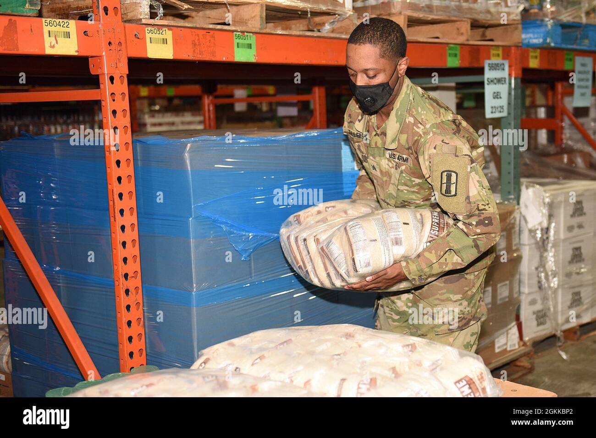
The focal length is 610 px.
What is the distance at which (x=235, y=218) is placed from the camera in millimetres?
2588

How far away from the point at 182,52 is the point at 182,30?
9 centimetres

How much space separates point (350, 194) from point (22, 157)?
1656 millimetres

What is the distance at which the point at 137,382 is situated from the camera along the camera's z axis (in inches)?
64.2

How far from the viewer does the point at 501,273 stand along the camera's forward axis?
13.7ft

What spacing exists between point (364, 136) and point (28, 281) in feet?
6.20

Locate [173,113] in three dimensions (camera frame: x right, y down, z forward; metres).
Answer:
(-1.96, -1.65, 9.59)

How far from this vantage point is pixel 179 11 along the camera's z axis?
8.91 ft

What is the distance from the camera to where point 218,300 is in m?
2.54

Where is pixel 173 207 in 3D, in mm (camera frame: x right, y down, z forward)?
(-511, -46, 2508)

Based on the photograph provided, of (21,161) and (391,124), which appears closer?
(391,124)

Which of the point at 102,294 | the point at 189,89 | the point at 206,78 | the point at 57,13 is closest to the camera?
the point at 57,13

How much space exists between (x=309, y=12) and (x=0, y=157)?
1751 mm

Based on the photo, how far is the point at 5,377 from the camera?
359 cm

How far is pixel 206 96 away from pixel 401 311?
3.48 metres

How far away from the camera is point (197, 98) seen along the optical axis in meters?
10.7

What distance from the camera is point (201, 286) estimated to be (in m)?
2.49

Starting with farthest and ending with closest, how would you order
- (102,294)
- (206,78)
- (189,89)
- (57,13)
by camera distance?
1. (189,89)
2. (206,78)
3. (102,294)
4. (57,13)

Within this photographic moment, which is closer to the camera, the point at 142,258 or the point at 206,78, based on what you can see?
the point at 142,258

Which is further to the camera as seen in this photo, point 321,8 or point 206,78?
point 206,78

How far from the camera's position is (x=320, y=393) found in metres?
1.65

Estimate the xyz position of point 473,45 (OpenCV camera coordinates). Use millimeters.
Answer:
(1095, -1086, 3814)

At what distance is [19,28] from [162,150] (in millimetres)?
706
